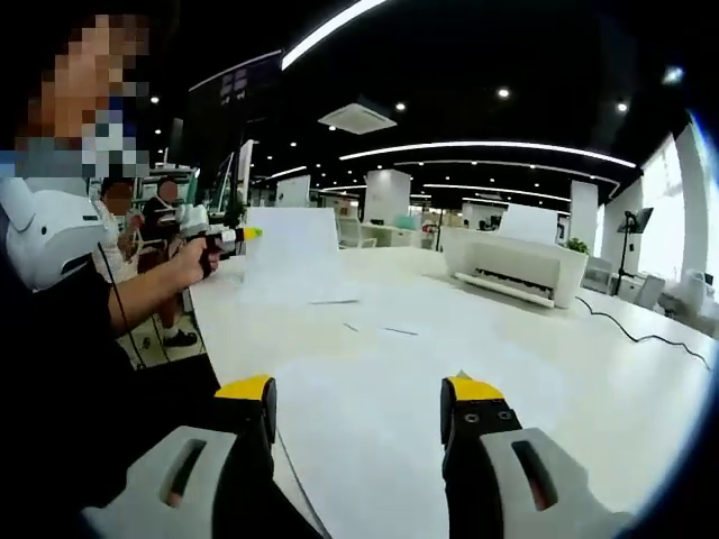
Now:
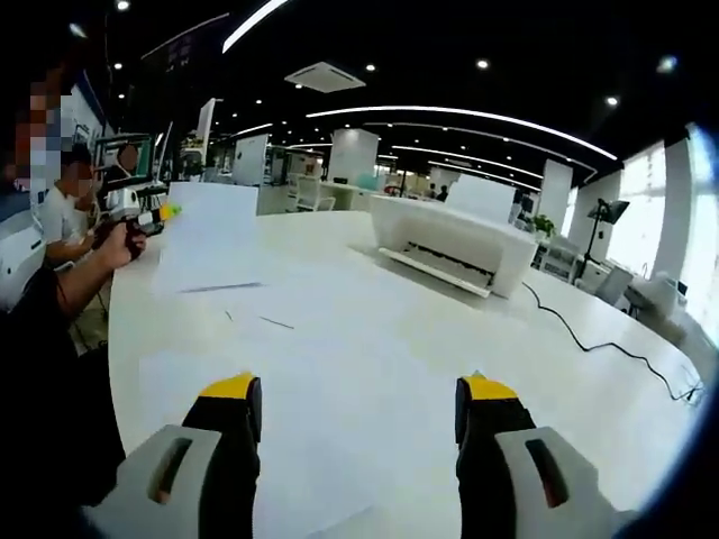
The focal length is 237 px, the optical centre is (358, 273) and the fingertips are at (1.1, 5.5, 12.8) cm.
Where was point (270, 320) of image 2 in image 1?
[392, 330]
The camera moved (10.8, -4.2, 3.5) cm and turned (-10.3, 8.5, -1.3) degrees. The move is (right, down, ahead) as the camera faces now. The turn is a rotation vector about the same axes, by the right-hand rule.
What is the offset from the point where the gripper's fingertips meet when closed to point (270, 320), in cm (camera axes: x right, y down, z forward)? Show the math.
In image 1: (392, 330)
Lens distortion: too large to triangulate
Estimated depth ≈ 28.5 cm
Right of the camera ≈ -11.3 cm
Down from the camera ≈ 6.0 cm
From the fingertips = (right, down, depth) - fingertips = (-11.3, 6.0, 28.5) - (1.1, 5.5, 12.8) = (-12.4, 0.5, 15.7) cm
Between the fingers? no
